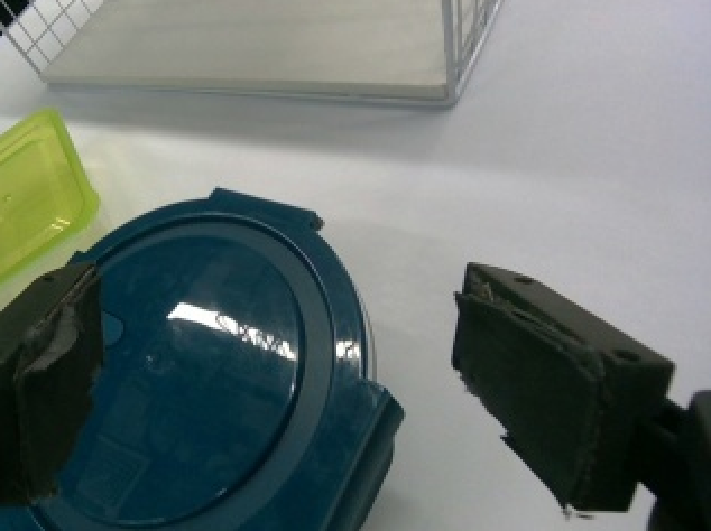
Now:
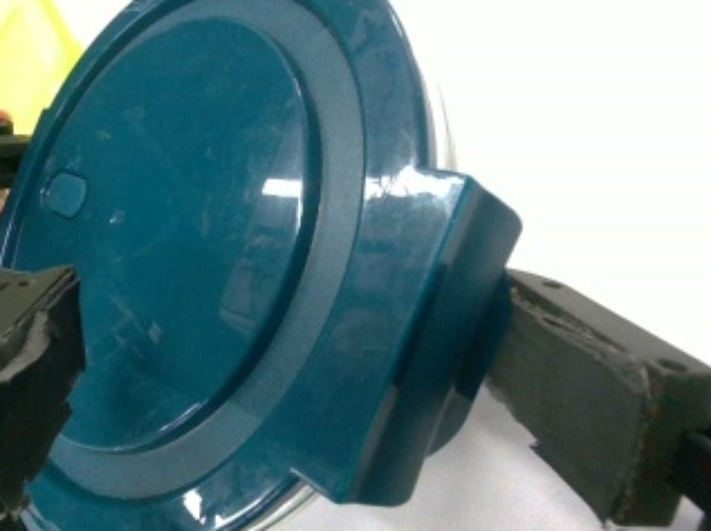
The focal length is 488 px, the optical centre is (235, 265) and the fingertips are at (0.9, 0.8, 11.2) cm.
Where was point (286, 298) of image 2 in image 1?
[282, 429]
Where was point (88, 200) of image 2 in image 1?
[124, 337]
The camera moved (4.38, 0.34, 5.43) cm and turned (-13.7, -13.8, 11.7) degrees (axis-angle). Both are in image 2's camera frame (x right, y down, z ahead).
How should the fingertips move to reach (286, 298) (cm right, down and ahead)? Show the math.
Match in image 1: (282, 429)
Lens distortion: small
Corrected for the turn = (282, 429) rotated by (13.7, 13.8, -11.7) degrees = (422, 288)
Parallax in x = 422 - 286 = 136 px
Pixels from centre = 422 - 235 = 187 px
Depth = (focal length * move right - pixels from centre * move ahead) / parallax = (488 * 4.38 - 187 * 5.43) / 136 = (2137.44 - 1015.41) / 136 = 1122.03 / 136 = 8.3 cm
Right of the camera = (x - centre x) * depth / focal length = (286 - 235) * 8.3 / 488 = 0.9 cm
Down from the camera = (y - centre y) * depth / focal length = (298 - 265) * 8.3 / 488 = 0.6 cm
From the fingertips = (right, down, depth) - fingertips = (0.9, 0.6, 8.3) - (0.9, 0.8, 11.2) = (0.0, -0.2, -2.9) cm
Between the fingers? maybe
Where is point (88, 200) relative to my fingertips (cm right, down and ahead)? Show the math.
Match in image 1: (124, 337)
Lens distortion: small
Corrected for the turn = (124, 337) rotated by (13.7, 13.8, -11.7) degrees = (248, 228)
Parallax in x = 248 - 88 = 160 px
Pixels from centre = 248 - 235 = 13 px
Depth = (focal length * move right - pixels from centre * move ahead) / parallax = (488 * 4.38 - 13 * 5.43) / 160 = (2137.44 - 70.59) / 160 = 2066.85 / 160 = 12.9 cm
Right of the camera = (x - centre x) * depth / focal length = (88 - 235) * 12.9 / 488 = -3.9 cm
Down from the camera = (y - centre y) * depth / focal length = (200 - 265) * 12.9 / 488 = -1.7 cm
From the fingertips = (right, down, depth) - fingertips = (-3.9, -1.7, 12.9) - (0.9, 0.8, 11.2) = (-4.8, -2.5, 1.7) cm
Between the fingers? no
